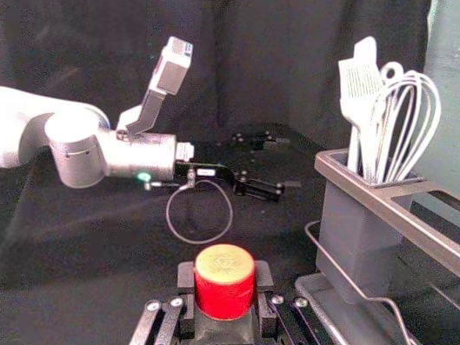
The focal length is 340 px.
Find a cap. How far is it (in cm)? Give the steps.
Position in the image: (224, 291)
Edges: (225, 244), (225, 320)
Apparent size = 320 - 244 = 76 px
Physical size: about 2.9 cm
Distance from the camera = focal length * physical size / apparent size = 340 * 2.9 / 76 = 13.0 cm
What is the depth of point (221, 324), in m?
0.132
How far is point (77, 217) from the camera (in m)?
0.500
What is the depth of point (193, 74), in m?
0.792
